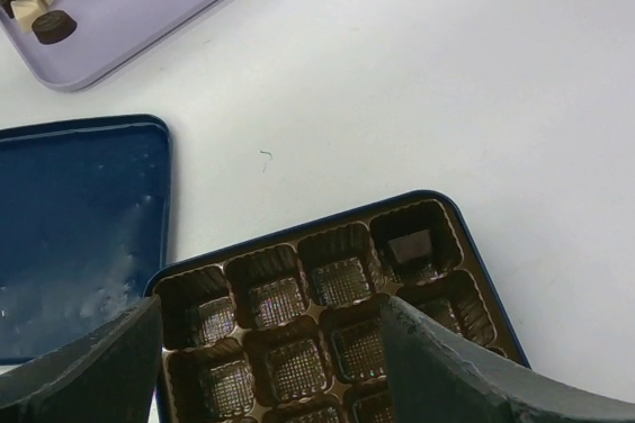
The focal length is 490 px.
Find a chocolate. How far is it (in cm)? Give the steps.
Pixel: (53, 27)
Edges: (37, 36), (70, 16)
Size in the image = sqrt((70 - 37)^2 + (36 - 16)^2) = 39 px
Actual size: about 3.3 cm
Depth = focal length * actual size / size in the image = 490 * 3.3 / 39 = 41.5 cm
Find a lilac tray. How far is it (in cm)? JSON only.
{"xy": [126, 12], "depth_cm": 42.6}
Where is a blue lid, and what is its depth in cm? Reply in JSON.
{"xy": [46, 243], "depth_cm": 35.7}
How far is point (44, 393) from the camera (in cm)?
7.7
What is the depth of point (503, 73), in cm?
35.5
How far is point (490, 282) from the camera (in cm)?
24.5
